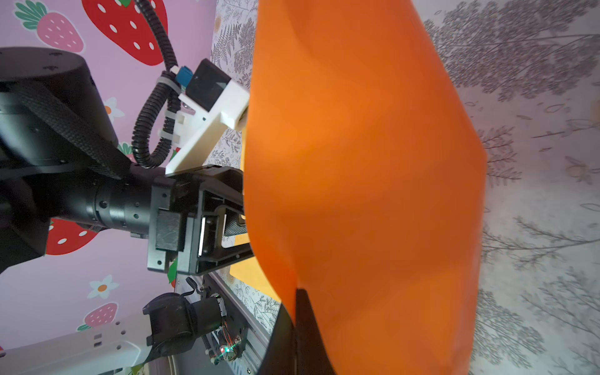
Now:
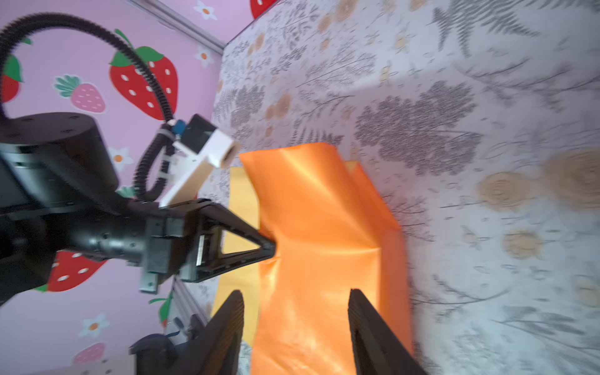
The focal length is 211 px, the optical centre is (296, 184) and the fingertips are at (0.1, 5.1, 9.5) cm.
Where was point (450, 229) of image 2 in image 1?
[547, 163]
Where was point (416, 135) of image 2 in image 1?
[503, 49]
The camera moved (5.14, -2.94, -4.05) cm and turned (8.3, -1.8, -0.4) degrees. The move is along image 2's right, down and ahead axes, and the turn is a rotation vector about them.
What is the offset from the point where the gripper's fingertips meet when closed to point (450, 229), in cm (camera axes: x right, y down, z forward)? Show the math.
Same point in image 1: (547, 163)
Lens distortion: small
Without the rotation = (547, 163) rotated by (-8.3, 1.8, 0.4) degrees = (563, 195)
Parallax in x = 563 - 450 = 113 px
Pixels from centre = 563 - 296 = 267 px
Depth = (focal length × move right - pixels from centre × move ahead) / parallax = (211 × 5.14 - 267 × (-4.05)) / 113 = (1084.54 - (-1081.35)) / 113 = 2165.89 / 113 = 19.2 cm
Right of the camera ≈ 14.1 cm
Down from the camera ≈ 3.9 cm
From the fingertips = (right, down, depth) - fingertips = (14.1, 3.9, 19.2) - (0.1, 5.1, 9.5) = (14.0, -1.2, 9.7) cm
Between the fingers? no
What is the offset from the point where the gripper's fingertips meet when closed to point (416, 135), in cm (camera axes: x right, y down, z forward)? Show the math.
Same point in image 1: (503, 49)
Lens distortion: small
Without the rotation = (503, 49) rotated by (-8.3, 1.8, 0.4) degrees = (500, 87)
Parallax in x = 500 - 416 = 84 px
Pixels from centre = 500 - 296 = 204 px
Depth = (focal length × move right - pixels from centre × move ahead) / parallax = (211 × 5.14 - 204 × (-4.05)) / 84 = (1084.54 - (-826.2)) / 84 = 1910.74 / 84 = 22.7 cm
Right of the camera ≈ 13.0 cm
Down from the camera ≈ -4.9 cm
From the fingertips = (right, down, depth) - fingertips = (13.0, -4.9, 22.7) - (0.1, 5.1, 9.5) = (12.9, -10.0, 13.2) cm
Between the fingers? no
